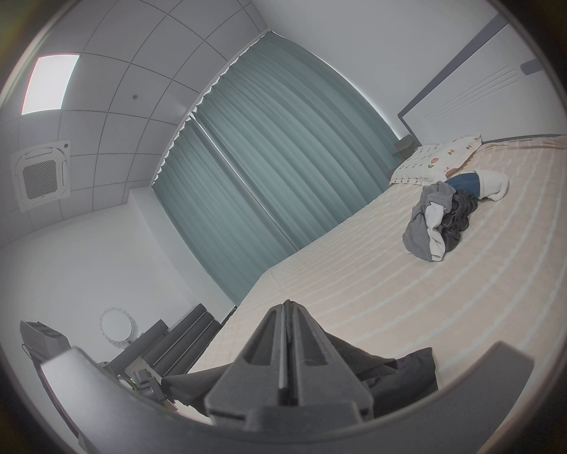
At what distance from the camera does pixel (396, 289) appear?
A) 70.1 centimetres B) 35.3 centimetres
B) 35.3 centimetres
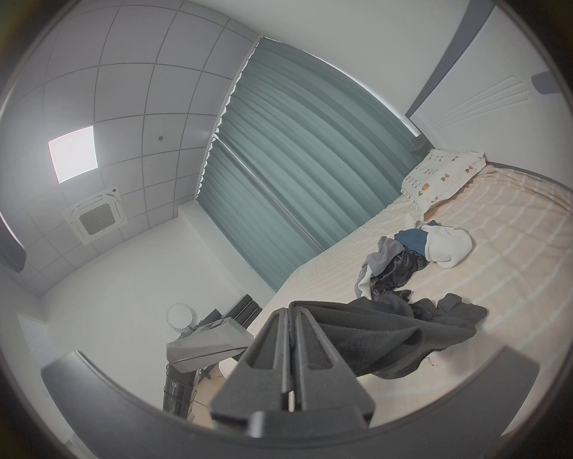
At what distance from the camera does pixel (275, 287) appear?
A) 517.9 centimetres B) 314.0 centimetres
B) 314.0 centimetres
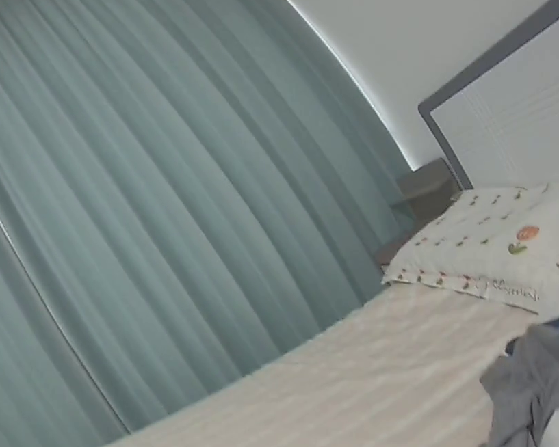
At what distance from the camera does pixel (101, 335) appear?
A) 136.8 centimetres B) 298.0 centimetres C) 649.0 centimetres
A) 136.8 centimetres
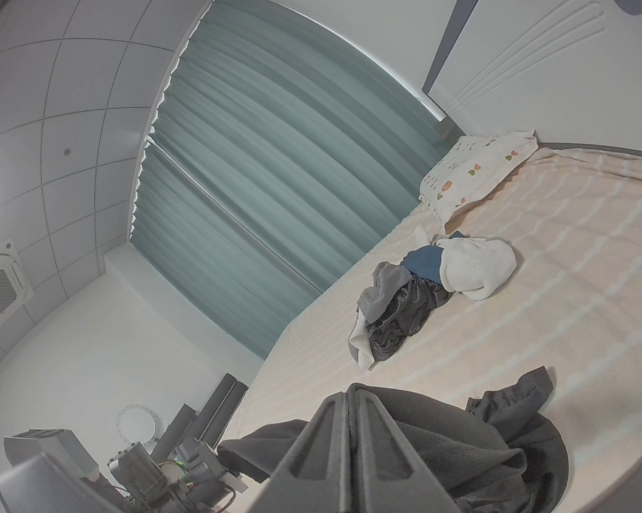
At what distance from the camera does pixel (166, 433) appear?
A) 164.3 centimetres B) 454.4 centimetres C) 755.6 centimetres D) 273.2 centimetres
A) 164.3 centimetres
